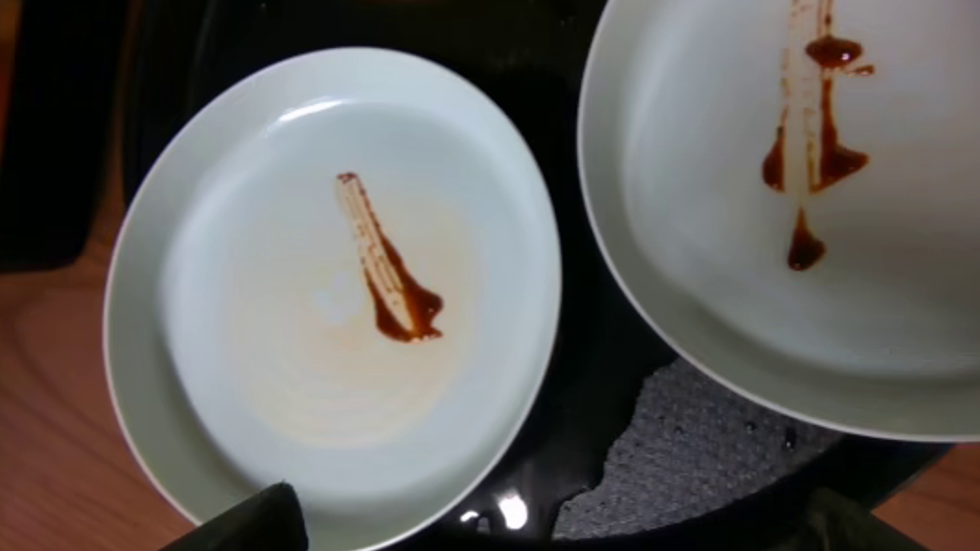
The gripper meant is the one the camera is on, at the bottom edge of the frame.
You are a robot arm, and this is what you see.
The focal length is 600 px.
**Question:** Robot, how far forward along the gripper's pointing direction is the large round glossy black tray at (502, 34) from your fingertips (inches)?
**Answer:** I'd say 7.1 in.

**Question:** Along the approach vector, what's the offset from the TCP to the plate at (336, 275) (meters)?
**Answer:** 0.146 m forward.

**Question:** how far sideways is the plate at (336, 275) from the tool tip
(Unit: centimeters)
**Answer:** That's 8.1 cm left.

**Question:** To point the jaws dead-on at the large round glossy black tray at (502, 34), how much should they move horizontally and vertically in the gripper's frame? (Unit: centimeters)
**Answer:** Shift 1.7 cm left and 7.5 cm up.

